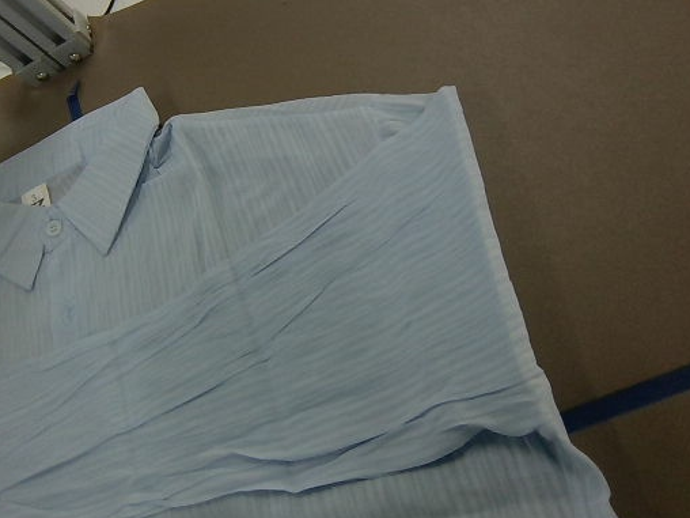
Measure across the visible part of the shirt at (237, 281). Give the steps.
True span ≈ 24.0 cm
Opposite edges: (237, 110), (237, 490)
Span in pixels = 490 − 110 = 380 px
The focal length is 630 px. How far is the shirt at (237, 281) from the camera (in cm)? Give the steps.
Depth = focal length × true span / span in pixels = 630 × 24.0 / 380 = 39.8 cm
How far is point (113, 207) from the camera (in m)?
0.44
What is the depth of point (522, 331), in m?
0.30
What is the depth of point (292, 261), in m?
0.38
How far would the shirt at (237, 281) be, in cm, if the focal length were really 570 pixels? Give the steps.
Depth = focal length × true span / span in pixels = 570 × 24.0 / 380 = 36.0 cm
